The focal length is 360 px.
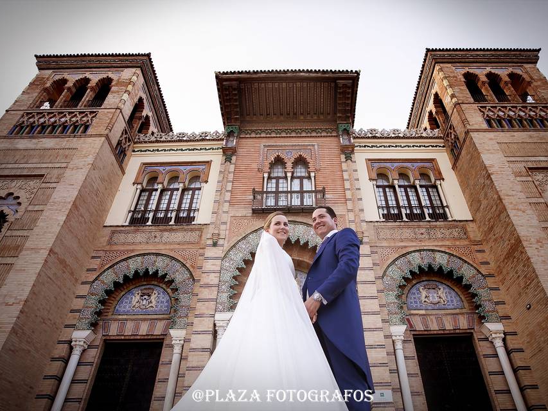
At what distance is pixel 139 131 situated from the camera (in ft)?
38.0

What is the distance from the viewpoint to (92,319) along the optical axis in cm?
685

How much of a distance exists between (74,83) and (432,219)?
1060 cm

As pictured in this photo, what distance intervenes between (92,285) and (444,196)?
8.13 metres

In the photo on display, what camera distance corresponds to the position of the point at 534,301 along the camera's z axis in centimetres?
594

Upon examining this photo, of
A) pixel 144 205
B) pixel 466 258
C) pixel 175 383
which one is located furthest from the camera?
pixel 144 205

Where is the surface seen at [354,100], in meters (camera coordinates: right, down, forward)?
(2.28, -2.95, 9.97)

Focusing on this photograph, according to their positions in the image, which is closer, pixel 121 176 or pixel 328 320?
pixel 328 320

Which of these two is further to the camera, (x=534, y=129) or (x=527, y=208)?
(x=534, y=129)

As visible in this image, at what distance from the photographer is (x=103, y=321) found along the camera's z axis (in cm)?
700

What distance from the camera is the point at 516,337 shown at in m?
6.24

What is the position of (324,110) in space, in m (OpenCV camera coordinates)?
(1.45, -2.70, 10.15)

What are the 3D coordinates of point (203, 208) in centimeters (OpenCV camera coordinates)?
(-167, 7, 856)

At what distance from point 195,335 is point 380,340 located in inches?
126

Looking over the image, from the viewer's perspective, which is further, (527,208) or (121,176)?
(121,176)

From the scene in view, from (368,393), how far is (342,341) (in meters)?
0.30

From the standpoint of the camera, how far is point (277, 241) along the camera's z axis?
8.31 feet

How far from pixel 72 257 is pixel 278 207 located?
14.1 ft

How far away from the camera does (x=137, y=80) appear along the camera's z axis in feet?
35.2

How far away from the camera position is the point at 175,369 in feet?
20.1

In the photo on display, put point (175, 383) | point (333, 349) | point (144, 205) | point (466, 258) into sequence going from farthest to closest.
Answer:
point (144, 205)
point (466, 258)
point (175, 383)
point (333, 349)

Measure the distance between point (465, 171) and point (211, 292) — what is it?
256 inches

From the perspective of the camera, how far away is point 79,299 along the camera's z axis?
714 centimetres
